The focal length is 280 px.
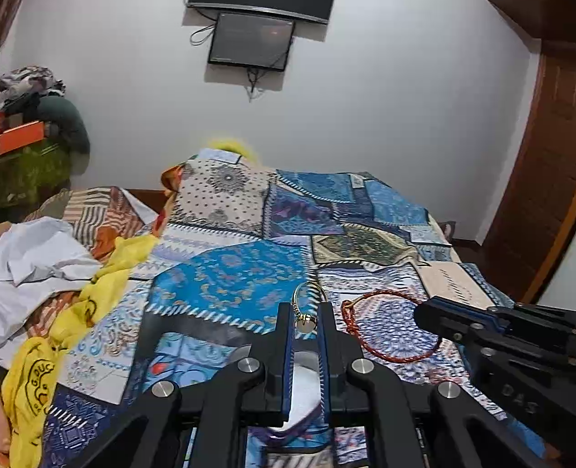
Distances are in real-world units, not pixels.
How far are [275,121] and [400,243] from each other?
3.621 feet

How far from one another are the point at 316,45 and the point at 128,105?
1088 mm

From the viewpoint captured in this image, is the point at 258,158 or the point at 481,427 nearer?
the point at 481,427

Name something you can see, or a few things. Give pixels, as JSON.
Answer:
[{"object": "yellow cloth", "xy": [33, 384]}]

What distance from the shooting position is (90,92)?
1161mm

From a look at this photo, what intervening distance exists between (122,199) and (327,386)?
40.88 inches

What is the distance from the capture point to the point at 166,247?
55.5 centimetres

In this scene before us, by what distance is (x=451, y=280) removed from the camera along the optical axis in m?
0.465

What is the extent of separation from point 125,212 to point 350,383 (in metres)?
1.020

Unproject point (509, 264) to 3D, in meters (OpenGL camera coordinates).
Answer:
(1.668, -0.225, -1.620)

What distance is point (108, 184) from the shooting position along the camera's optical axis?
4.797 feet

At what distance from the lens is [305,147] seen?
156.1cm

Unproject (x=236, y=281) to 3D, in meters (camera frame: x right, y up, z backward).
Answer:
(-0.073, -0.067, -0.388)

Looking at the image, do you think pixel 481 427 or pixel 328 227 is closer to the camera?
pixel 481 427

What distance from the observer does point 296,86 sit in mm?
1370

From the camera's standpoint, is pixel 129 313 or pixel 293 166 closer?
pixel 129 313

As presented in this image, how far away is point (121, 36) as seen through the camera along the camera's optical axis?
3.441 feet

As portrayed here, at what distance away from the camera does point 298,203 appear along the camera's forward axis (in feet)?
2.541
